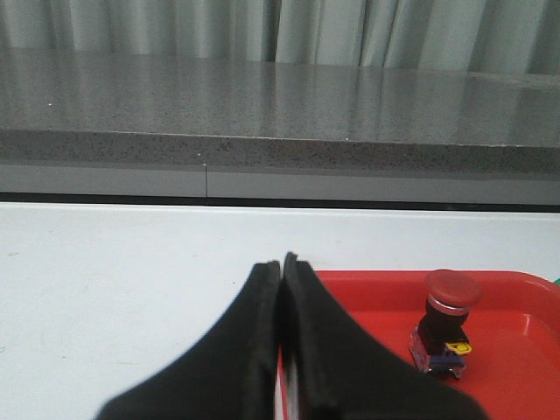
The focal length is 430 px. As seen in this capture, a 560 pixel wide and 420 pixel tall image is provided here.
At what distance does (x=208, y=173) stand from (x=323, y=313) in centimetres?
47.7

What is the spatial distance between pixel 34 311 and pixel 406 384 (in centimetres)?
39.7

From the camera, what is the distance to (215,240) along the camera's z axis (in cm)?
49.3

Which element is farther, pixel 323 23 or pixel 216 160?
pixel 323 23

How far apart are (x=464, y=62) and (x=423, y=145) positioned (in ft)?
1.917

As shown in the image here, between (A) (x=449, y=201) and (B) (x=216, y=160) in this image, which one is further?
(A) (x=449, y=201)

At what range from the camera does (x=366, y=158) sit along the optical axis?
549 mm

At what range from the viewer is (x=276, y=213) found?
0.558 metres

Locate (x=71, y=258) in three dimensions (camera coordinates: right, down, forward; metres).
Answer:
(-0.217, 0.071, 0.448)

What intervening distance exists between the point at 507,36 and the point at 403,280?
84.6cm

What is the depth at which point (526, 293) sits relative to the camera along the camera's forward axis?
1.308 ft

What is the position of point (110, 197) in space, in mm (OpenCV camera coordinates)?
(-223, 9, 565)

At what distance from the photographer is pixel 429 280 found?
31.0 cm

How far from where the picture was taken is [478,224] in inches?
21.75

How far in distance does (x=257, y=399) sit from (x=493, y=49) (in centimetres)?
113.4

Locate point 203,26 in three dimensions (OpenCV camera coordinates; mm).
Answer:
(-176, -374, 984)

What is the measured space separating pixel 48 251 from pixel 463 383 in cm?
41.3

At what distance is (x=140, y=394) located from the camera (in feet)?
0.197

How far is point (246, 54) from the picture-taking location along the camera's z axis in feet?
3.389

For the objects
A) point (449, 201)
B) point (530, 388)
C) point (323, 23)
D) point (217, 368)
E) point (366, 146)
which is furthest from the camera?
point (323, 23)

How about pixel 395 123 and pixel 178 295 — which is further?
pixel 395 123

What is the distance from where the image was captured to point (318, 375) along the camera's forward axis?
0.215 ft

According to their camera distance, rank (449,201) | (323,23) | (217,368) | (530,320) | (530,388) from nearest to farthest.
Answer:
(217,368) < (530,388) < (530,320) < (449,201) < (323,23)
